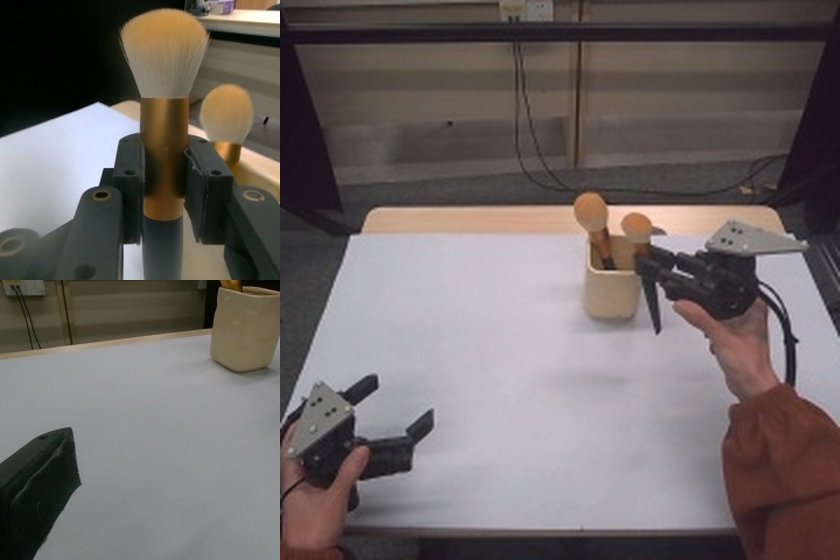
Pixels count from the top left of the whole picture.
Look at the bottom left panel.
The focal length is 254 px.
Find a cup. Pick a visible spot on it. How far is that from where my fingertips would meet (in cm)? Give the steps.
Where the fingertips would meet: at (192, 437), depth ≈ 11.4 cm
Cup: at (246, 329), depth ≈ 34.3 cm
Ahead = object depth - fingertip depth = 34.3 - 11.4 = 22.9 cm
Right of the fingertips ≈ 9.4 cm
Down from the fingertips ≈ -13.1 cm
Total distance = sqrt(ahead^2 + right^2 + down^2) = sqrt(22.9^2 + 9.4^2 + (-13.1)^2) = 28.0 cm
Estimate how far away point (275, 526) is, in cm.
17.5
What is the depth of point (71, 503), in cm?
18.1
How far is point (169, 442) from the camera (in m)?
0.24
